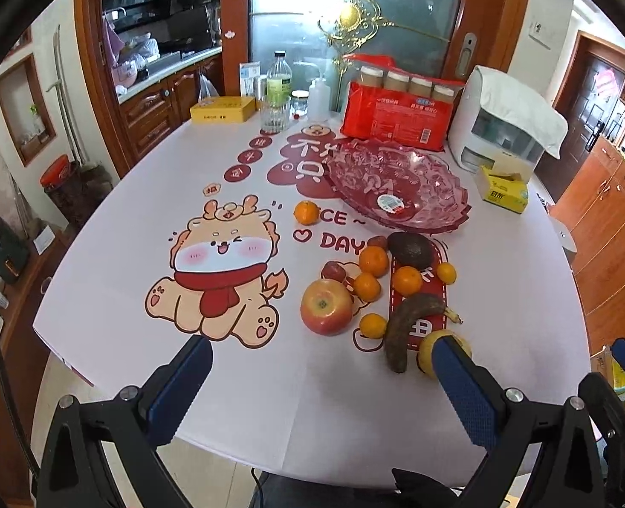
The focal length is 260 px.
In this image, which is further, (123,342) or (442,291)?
(442,291)

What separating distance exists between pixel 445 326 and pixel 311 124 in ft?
2.00

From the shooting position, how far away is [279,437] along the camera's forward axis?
0.812 ft

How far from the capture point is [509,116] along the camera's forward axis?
421 millimetres

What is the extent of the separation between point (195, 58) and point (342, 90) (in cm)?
149.0

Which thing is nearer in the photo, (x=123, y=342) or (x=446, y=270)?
(x=123, y=342)

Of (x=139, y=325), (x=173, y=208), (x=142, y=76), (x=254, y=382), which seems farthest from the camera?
(x=142, y=76)

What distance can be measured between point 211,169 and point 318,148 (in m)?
0.25

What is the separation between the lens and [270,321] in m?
0.34

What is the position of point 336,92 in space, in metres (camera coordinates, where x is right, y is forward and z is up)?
(0.072, 0.720, 0.514)

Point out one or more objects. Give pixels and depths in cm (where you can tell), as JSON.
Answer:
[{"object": "red apple", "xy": [327, 307], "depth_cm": 29.9}, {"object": "yellow pear", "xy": [427, 350]}, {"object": "dark banana", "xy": [406, 320], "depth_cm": 31.6}, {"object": "empty pink glass bowl", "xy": [397, 188]}, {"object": "yellow tissue box", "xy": [504, 188], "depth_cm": 49.8}, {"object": "avocado", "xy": [410, 250], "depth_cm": 36.8}]

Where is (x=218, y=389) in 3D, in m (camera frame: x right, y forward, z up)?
(-0.117, 0.275, -0.164)

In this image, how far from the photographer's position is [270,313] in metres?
0.34

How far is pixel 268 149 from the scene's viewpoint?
0.58 meters

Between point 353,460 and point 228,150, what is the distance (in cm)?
64.8

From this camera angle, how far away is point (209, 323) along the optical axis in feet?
1.07

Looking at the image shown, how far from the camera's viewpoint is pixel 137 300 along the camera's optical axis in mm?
333

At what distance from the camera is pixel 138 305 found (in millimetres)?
329
